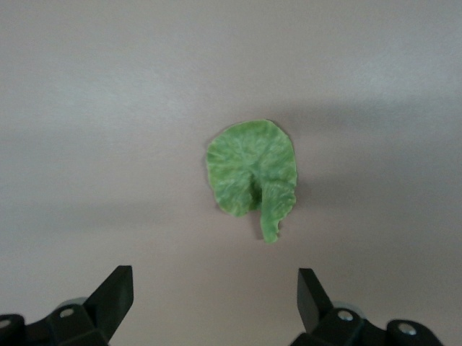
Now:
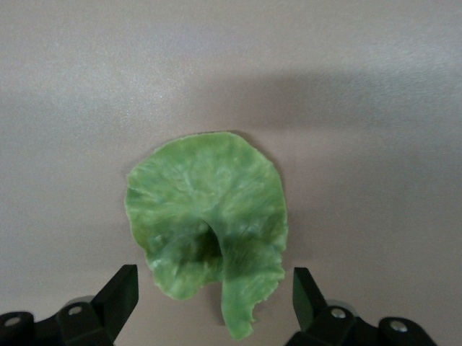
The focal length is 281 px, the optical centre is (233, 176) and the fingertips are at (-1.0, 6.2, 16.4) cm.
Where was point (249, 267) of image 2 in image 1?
[276, 195]
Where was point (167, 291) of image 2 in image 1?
[229, 212]
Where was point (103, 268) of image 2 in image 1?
[190, 201]
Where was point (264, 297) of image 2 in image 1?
[284, 215]
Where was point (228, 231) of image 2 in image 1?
[263, 175]
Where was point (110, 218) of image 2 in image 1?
[196, 171]
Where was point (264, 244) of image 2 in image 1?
[284, 182]
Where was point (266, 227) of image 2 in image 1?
[285, 173]
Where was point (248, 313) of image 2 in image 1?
[275, 225]
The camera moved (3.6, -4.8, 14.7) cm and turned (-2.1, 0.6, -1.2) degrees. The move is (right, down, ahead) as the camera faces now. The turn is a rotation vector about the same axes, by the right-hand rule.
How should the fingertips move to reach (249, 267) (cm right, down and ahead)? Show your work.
In image 1: (276, 195)
Lens distortion: small
Without the rotation = (276, 195) rotated by (2.1, -0.6, 1.2) degrees = (273, 186)
Shift in y = 186 - 267 = -81 px
Pixels from centre = 186 - 176 = 10 px
Depth = (focal length · move down - pixels from centre · move ahead) / shift = (281 · (-4.8) - 10 · 14.7) / (-81) = (-1348.8 - 147) / (-81) = -1495.8 / (-81) = 18.5 cm
Right of the camera = (x - centre x) · depth / focal length = (249 - 233) · 18.5 / 281 = 1.1 cm
Down from the camera = (y - centre y) · depth / focal length = (267 - 176) · 18.5 / 281 = 6.0 cm
Offset = (right, down, depth) - fingertips = (1.1, 6.0, 18.5) - (-1.0, 6.2, 16.4) = (2.1, -0.2, 2.1) cm
Would the fingertips close on that exact spot? no
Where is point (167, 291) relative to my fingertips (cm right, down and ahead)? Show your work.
In image 1: (229, 212)
Lens distortion: small
Without the rotation = (229, 212) rotated by (2.1, -0.6, 1.2) degrees = (225, 201)
Shift in y = 201 - 291 = -90 px
Pixels from centre = 201 - 176 = 25 px
Depth = (focal length · move down - pixels from centre · move ahead) / shift = (281 · (-4.8) - 25 · 14.7) / (-90) = (-1348.8 - 367.5) / (-90) = -1716.3 / (-90) = 19.1 cm
Right of the camera = (x - centre x) · depth / focal length = (167 - 233) · 19.1 / 281 = -4.5 cm
Down from the camera = (y - centre y) · depth / focal length = (291 - 176) · 19.1 / 281 = 7.8 cm
Offset = (right, down, depth) - fingertips = (-4.5, 7.8, 19.1) - (-1.0, 6.2, 16.4) = (-3.5, 1.6, 2.7) cm
Would the fingertips close on that exact spot? no
